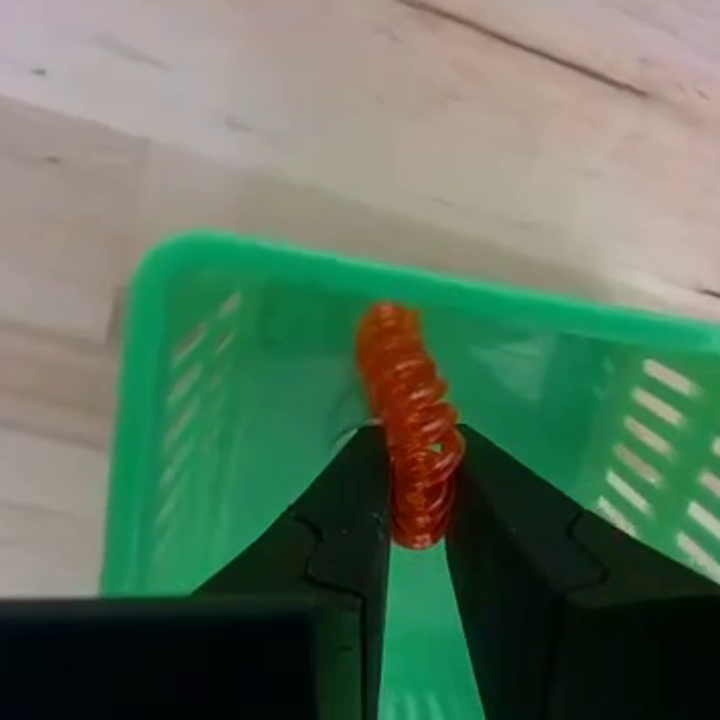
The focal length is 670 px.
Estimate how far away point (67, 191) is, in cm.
13.2
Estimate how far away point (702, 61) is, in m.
0.135
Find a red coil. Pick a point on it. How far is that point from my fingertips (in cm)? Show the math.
Where the fingertips would meet: at (430, 464), depth ≈ 10.9 cm
Red coil: at (394, 362), depth ≈ 9.5 cm
Ahead = object depth − fingertip depth = 9.5 − 10.9 = -1.4 cm
Right of the fingertips ≈ -0.6 cm
Down from the fingertips ≈ -1.7 cm
Straight-line distance = √(ahead² + right² + down²) = √((-1.4)² + (-0.6)² + (-1.7)²) = 2.3 cm
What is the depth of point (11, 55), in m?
0.123
